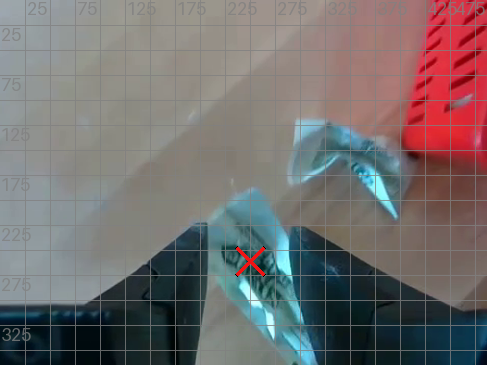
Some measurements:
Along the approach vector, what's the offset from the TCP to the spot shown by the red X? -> Approximately 1.4 centimeters
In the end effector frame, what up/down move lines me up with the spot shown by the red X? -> 1.6 centimeters down
